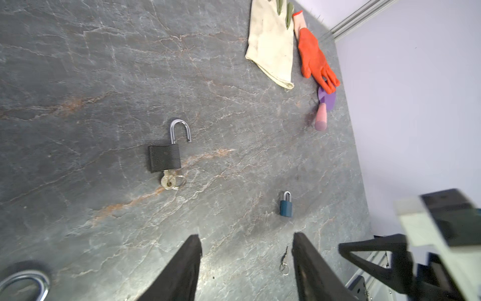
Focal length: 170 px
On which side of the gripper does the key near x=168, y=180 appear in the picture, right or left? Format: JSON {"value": "left"}
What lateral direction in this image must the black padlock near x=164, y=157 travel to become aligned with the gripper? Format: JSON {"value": "right"}
